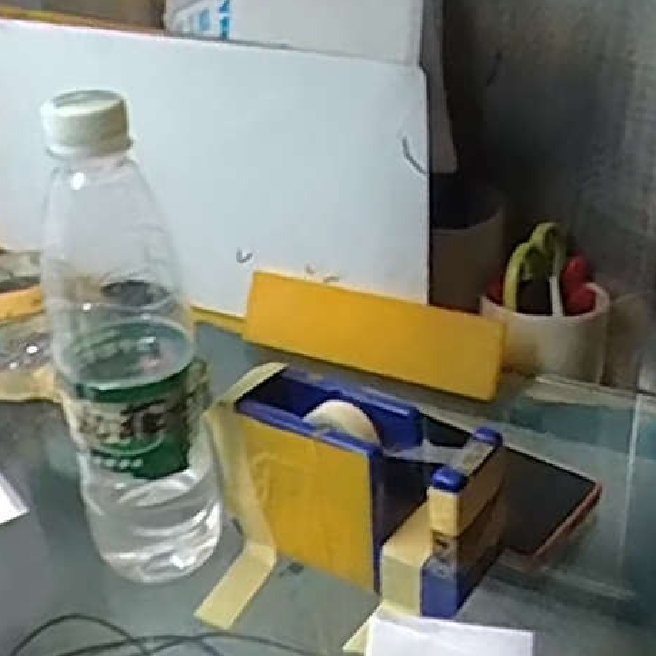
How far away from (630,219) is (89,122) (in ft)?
1.325

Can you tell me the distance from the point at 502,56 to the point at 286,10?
15.5 centimetres

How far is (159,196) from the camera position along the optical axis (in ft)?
2.248

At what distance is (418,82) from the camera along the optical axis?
542 mm

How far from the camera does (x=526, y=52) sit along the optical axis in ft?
2.107

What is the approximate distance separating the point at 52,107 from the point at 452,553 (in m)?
0.240

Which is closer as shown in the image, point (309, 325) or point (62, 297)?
point (62, 297)

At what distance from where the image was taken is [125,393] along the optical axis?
39.5cm

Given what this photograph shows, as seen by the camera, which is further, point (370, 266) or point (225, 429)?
point (370, 266)

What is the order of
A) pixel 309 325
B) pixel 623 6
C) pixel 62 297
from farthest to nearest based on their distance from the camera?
pixel 309 325 > pixel 623 6 > pixel 62 297

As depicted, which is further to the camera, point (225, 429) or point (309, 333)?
point (309, 333)

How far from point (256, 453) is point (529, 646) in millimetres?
150

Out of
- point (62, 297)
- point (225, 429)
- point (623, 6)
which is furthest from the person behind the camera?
point (623, 6)

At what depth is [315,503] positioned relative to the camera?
430mm

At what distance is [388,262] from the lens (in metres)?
0.617

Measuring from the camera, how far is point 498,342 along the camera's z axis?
1.925 feet

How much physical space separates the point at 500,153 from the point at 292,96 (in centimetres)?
17.2

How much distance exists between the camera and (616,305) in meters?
0.644

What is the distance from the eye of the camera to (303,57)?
0.574 m

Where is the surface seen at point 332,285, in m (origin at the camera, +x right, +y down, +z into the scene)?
(0.003, -0.029, 0.646)

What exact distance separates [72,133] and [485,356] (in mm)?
317

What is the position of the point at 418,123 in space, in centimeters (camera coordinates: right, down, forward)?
(5.3, -11.9, 55.1)

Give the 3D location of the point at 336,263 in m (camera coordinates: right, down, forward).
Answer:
(0.006, -0.044, 0.644)
